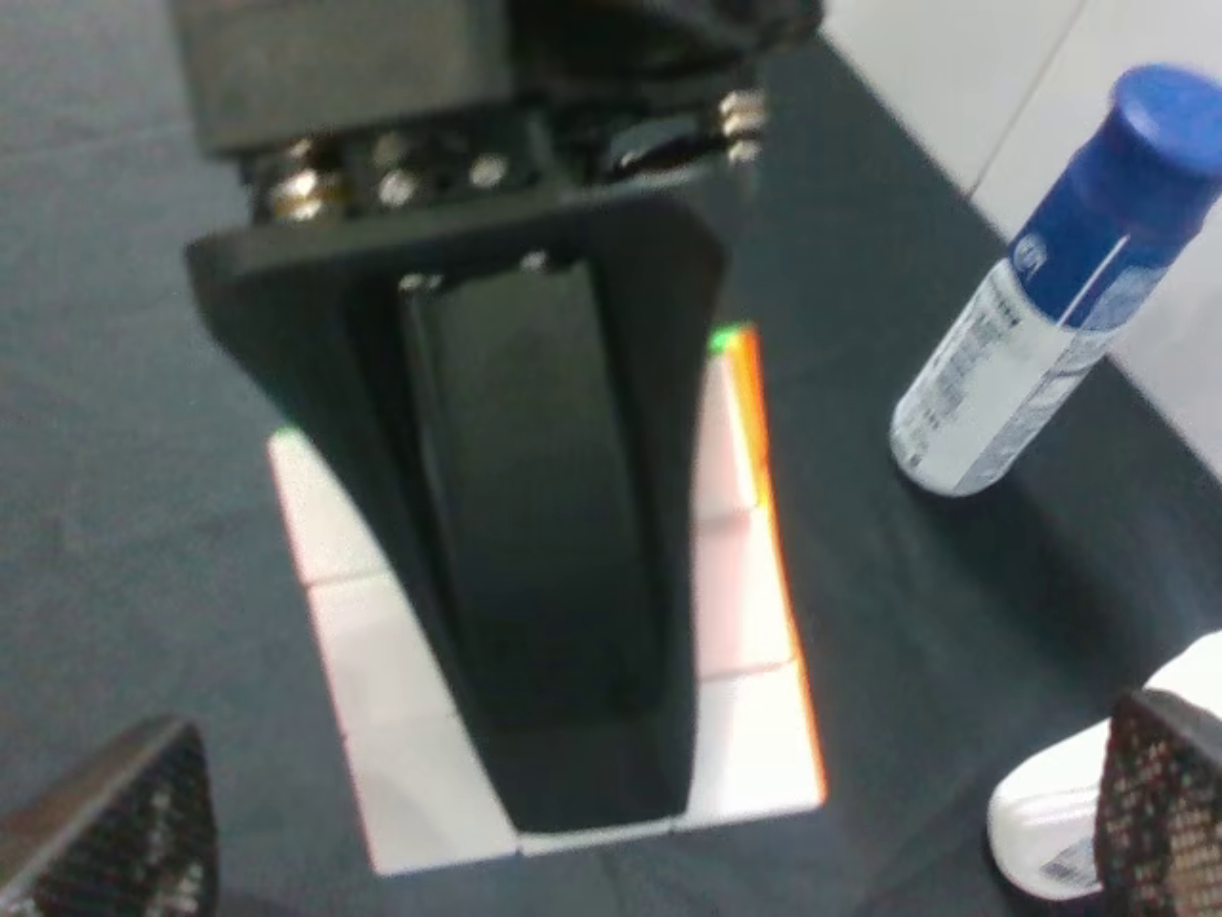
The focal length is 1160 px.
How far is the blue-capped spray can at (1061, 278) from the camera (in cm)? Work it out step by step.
Physical size ≈ 4.4 cm
Opposite edges: (1010, 244), (1125, 322)
Size in the image = √((1125 − 1010)² + (322 − 244)²) = 139 px
Distance from the camera = focal length × physical size / size in the image = 1160 × 4.4 / 139 = 36.7 cm
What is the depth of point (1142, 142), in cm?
33.1
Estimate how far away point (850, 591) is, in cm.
42.7
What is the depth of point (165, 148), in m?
0.480
